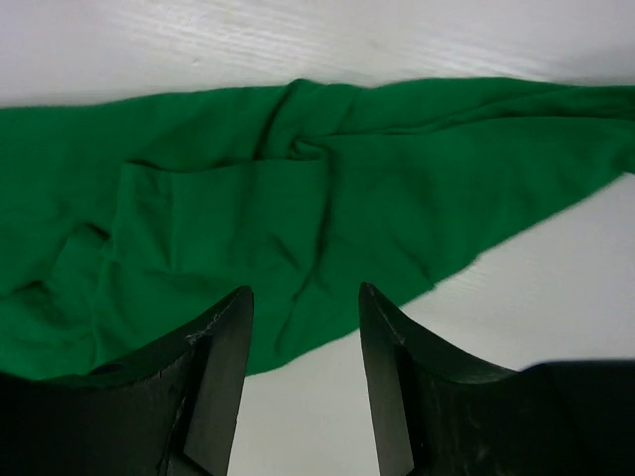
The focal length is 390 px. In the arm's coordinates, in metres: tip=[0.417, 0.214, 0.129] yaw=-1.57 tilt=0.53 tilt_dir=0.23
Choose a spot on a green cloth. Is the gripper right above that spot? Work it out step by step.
Green cloth: pixel (303, 190)
Spot straight below the gripper: (329, 224)
Offset right in the image ≈ -0.015 m
Offset up in the image ≈ 0.019 m
Image right, in the arm's axes = (cos(yaw), sin(yaw)) = (cos(-1.57), sin(-1.57)) = (0.001, -1.000)
Image up, in the arm's axes = (-sin(yaw), cos(yaw)) = (1.000, 0.001)
Move = offset right × image right + offset up × image up = -0.015 × (0.001, -1.000) + 0.019 × (1.000, 0.001) = (0.019, 0.015) m
Goal = tip + move = (0.417, 0.214) + (0.019, 0.015) = (0.436, 0.229) m
Distance to move = √(0.019² + 0.015²) = 0.024 m
Lined up (within 0.02 m)? 0.024 ≥ 0.02, so no
